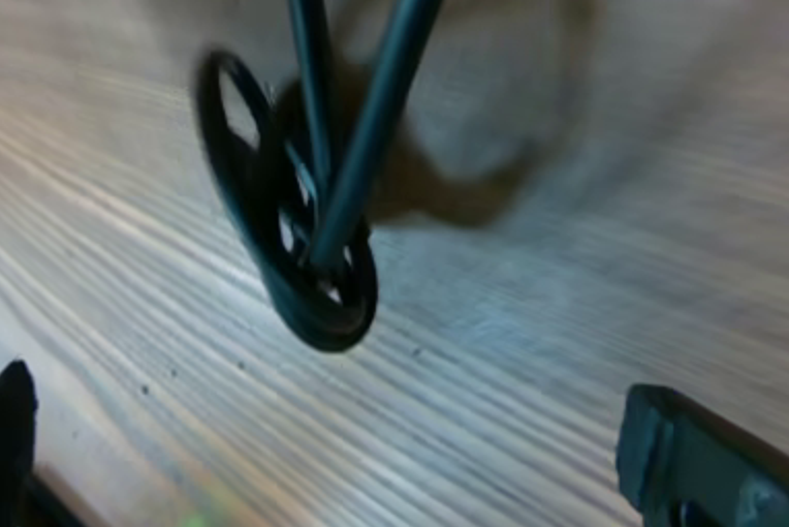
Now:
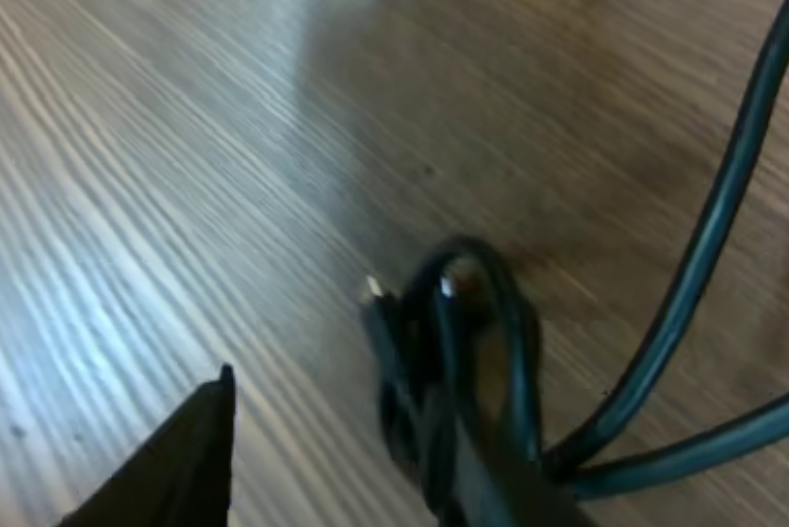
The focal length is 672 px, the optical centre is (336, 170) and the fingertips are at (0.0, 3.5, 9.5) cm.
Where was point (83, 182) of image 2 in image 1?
[66, 181]
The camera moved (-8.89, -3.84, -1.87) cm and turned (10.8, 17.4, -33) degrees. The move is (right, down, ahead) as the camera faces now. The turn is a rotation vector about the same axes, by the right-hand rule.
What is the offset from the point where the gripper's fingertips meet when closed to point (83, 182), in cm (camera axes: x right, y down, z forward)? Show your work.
In image 1: (66, 181)
Lens distortion: small
With the camera's turn undone = (66, 181) rotated by (-10.8, -17.4, 33) degrees = (-192, 73)
Disparity in x = -192 - 83 = -275 px
Pixels from centre = -192 - 336 = -528 px
Depth = (focal length * move right - pixels from centre * move ahead) / disparity = (672 * (-8.89) - (-528) * (-1.87)) / (-275) = (-5974.08 - 987.36) / (-275) = -6961.44 / (-275) = 25.3 cm
Right of the camera = (x - centre x) * depth / focal length = (83 - 336) * 25.3 / 672 = -9.5 cm
Down from the camera = (y - centre y) * depth / focal length = (182 - 170) * 25.3 / 672 = 0.5 cm
From the fingertips = (right, down, depth) - fingertips = (-9.5, 0.5, 25.3) - (0.0, 3.5, 9.5) = (-9.5, -3.0, 15.8) cm
Between the fingers? no
